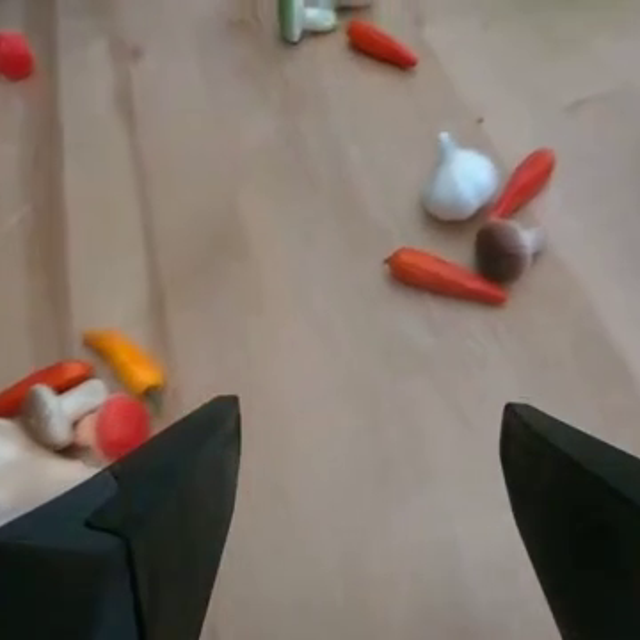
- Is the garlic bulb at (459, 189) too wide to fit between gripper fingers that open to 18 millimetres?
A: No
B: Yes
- B
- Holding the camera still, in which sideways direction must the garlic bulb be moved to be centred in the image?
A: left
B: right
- A
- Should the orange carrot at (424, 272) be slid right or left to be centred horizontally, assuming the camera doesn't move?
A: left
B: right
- A
